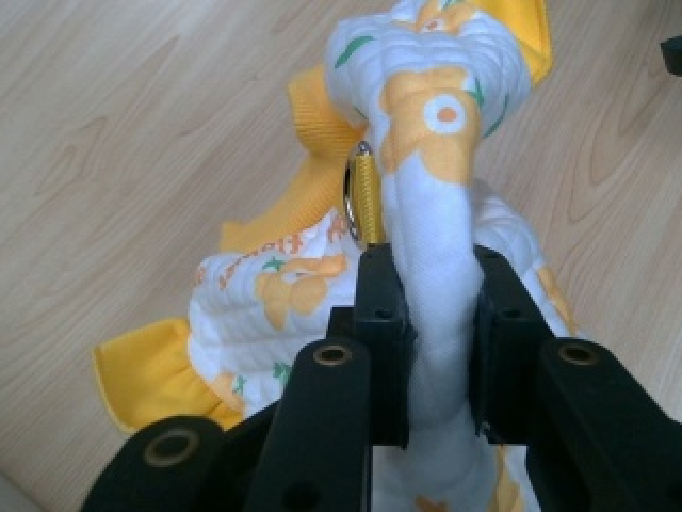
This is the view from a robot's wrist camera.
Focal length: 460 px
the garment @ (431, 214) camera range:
8.8 centimetres
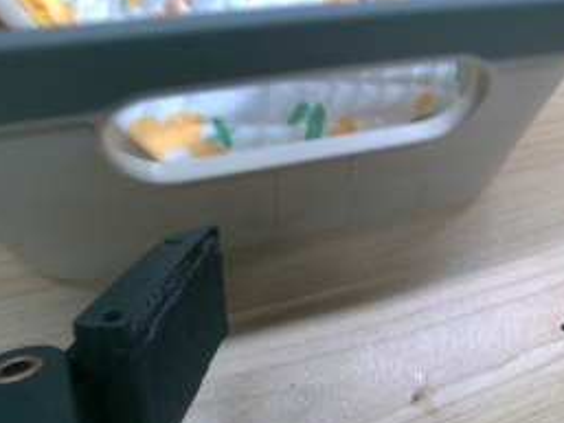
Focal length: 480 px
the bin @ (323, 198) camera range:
13.9 centimetres
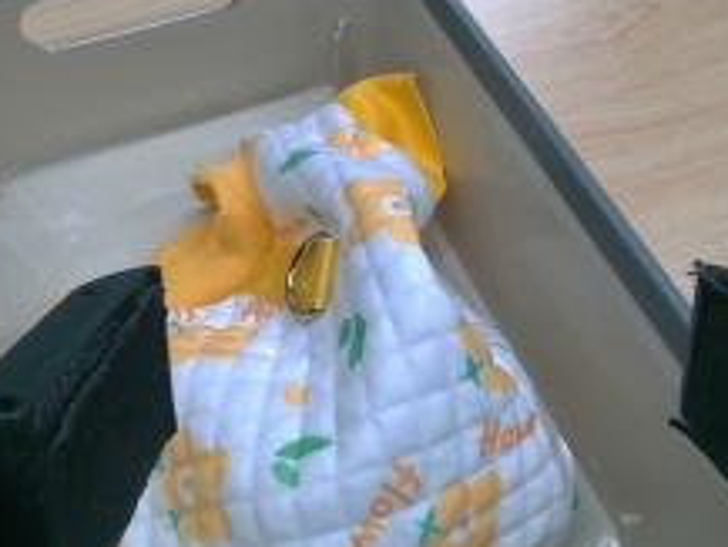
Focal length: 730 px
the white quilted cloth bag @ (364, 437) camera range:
16.6 centimetres
